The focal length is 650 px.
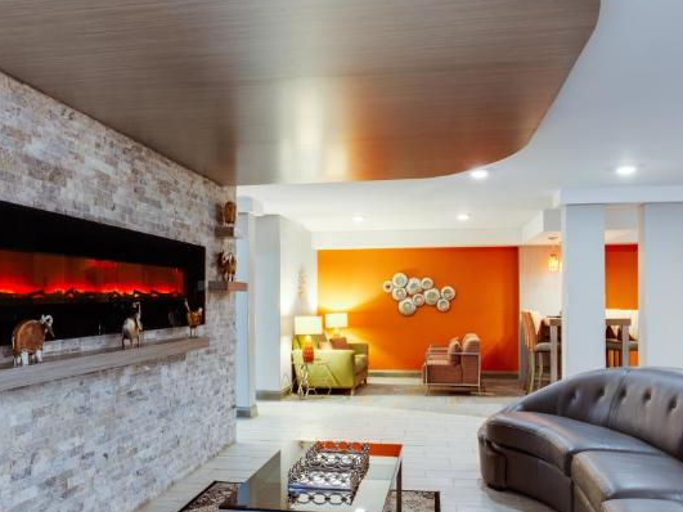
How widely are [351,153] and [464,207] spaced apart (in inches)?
164

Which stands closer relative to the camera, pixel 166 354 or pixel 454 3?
pixel 454 3

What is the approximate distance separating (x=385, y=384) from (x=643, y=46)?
788 cm

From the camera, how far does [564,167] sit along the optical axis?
5.79 metres

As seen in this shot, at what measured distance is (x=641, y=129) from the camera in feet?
14.7

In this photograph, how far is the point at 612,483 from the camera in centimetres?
304

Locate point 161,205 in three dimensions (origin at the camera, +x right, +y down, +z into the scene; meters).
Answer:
(-1.25, -0.34, 4.50)

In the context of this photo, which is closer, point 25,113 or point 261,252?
point 25,113

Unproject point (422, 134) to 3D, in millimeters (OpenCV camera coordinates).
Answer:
(485, -721, 3975)

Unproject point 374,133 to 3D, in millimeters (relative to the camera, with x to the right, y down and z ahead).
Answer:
(196, -720, 3922)

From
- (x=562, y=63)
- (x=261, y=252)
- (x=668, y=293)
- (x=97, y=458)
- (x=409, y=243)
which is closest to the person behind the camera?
(x=562, y=63)

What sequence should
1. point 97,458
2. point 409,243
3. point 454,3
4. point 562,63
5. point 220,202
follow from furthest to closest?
point 409,243
point 220,202
point 97,458
point 562,63
point 454,3

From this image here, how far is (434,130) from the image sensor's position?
3894 millimetres

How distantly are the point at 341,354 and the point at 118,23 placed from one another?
6.93 meters

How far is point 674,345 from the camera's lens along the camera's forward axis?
22.3 ft

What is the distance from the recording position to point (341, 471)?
313 cm

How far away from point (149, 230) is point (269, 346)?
421 cm

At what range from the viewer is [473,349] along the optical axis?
29.3ft

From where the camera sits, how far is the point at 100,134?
3740 mm

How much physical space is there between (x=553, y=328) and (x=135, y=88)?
696 cm

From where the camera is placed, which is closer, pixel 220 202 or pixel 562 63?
pixel 562 63

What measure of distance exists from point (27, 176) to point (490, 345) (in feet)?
30.0

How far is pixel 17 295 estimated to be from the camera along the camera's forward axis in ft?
9.71
